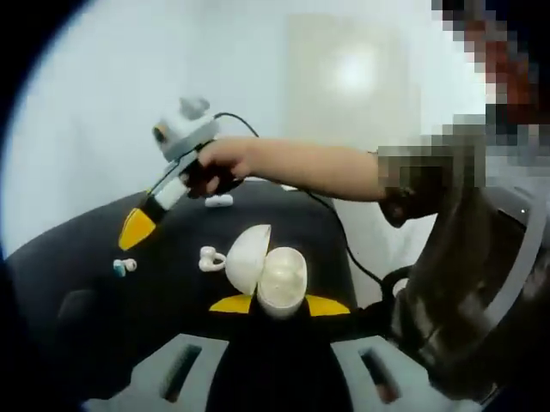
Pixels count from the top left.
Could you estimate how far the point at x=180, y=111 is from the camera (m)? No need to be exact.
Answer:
0.16 m
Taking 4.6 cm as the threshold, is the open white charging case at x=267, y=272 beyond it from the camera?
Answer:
Yes
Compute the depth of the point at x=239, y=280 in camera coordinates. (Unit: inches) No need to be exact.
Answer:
4 in
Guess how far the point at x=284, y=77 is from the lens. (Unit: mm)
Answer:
626 mm
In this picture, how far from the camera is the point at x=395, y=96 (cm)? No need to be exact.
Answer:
55 cm
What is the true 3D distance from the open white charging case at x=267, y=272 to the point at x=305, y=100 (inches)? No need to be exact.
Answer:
29 in
